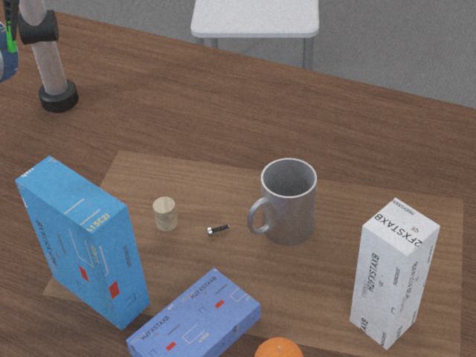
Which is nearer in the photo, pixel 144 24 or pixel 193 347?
pixel 193 347

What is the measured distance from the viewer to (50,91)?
130.2 centimetres

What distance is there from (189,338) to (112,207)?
0.704 feet

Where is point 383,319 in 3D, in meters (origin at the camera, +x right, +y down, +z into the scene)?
(0.193, 0.187, 0.896)

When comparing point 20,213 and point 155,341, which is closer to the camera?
point 155,341

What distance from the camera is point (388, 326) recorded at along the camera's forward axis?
0.895 m

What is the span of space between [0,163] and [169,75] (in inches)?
15.02

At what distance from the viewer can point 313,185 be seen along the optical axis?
3.289 ft

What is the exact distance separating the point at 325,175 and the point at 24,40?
1.928 ft

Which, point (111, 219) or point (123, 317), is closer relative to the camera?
point (111, 219)

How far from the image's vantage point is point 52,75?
1.275m

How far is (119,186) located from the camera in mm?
1175

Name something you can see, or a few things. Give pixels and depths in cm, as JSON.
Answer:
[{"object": "box", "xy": [198, 321], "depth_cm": 93.4}]

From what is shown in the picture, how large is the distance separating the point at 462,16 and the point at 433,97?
626 mm

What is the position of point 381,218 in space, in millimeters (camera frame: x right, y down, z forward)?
(174, 48, 822)

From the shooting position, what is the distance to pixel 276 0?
2410 mm

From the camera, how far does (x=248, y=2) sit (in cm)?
240.8

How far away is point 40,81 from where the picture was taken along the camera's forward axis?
4.587 ft
